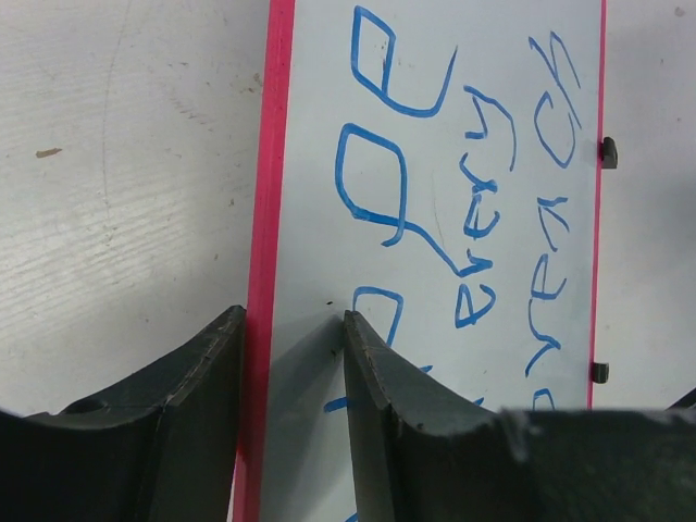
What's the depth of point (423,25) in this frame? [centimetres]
19.4 cm
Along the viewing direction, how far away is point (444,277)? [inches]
8.1 in
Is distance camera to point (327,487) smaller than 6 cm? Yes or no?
no
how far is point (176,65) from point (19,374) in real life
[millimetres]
189 mm
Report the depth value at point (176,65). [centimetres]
26.4 cm
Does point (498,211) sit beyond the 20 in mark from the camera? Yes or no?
no
